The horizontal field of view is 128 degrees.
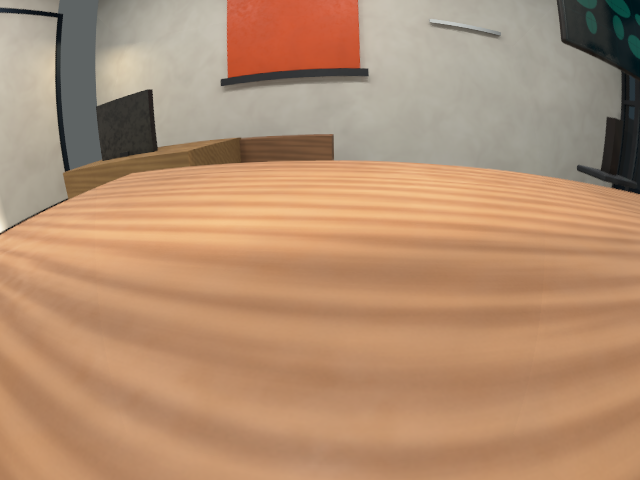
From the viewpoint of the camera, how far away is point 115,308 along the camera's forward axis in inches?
6.64

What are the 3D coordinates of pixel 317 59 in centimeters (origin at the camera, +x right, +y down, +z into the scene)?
(-2.4, -174.3, 238.7)

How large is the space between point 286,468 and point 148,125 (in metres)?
2.354

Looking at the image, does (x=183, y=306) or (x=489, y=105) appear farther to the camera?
(x=489, y=105)

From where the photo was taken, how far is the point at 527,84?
219.1cm

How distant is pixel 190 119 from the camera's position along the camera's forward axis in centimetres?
279.0

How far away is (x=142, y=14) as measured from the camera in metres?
2.236

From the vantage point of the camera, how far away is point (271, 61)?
2.430 metres

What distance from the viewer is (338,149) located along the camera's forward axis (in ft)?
9.154

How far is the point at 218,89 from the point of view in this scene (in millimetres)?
2629

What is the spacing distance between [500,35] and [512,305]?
330.8 centimetres

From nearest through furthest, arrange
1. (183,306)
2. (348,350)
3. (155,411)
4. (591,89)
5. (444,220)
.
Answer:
(155,411)
(348,350)
(183,306)
(444,220)
(591,89)

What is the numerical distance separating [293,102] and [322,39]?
2.342 feet

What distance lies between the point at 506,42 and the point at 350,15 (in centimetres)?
167.0

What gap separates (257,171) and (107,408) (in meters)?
0.568

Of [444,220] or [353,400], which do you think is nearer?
[353,400]

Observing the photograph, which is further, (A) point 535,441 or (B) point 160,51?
(B) point 160,51

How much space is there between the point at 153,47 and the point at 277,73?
166.5 centimetres

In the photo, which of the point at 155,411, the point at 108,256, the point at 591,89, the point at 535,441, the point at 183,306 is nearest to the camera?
the point at 535,441

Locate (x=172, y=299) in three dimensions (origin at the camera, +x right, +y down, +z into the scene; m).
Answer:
(-0.105, 0.043, 0.183)

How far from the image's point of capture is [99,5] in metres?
2.122

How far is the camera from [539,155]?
2487 mm

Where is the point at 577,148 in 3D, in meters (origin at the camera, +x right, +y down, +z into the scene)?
(3.119, -1.108, 2.344)
